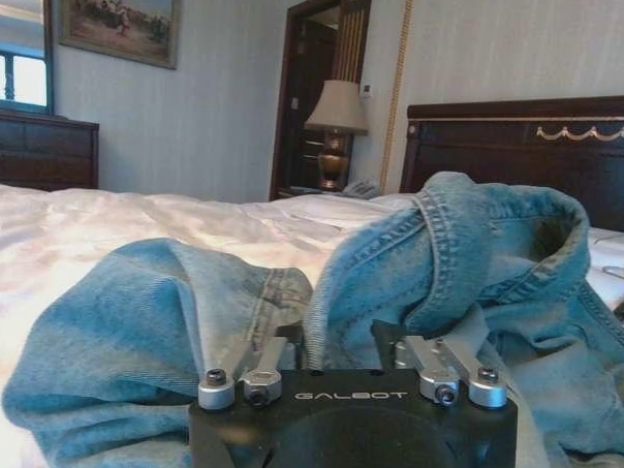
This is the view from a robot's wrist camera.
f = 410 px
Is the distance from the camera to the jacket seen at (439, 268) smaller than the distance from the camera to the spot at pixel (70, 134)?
yep
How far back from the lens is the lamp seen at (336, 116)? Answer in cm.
261.3 centimetres
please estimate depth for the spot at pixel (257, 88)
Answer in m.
3.762 metres
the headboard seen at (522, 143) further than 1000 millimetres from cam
yep
